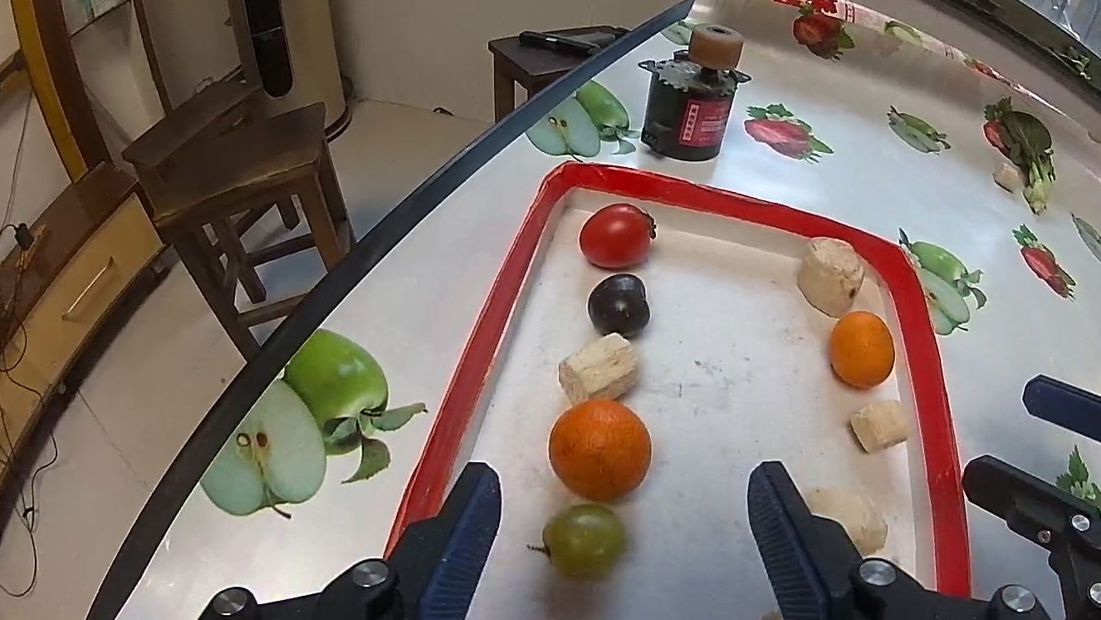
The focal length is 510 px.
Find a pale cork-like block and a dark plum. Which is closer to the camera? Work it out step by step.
Pale cork-like block: at (597, 366), depth: about 19.4 cm
Dark plum: at (618, 304), depth: about 21.6 cm
Compare the depths: 19.4 < 21.6
Answer: pale cork-like block
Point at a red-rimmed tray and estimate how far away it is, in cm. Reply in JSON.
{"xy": [923, 327], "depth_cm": 23.1}
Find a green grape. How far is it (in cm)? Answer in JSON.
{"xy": [584, 541], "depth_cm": 15.4}
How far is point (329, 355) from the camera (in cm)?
18.9
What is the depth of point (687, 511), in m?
0.187
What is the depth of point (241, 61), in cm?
119.8
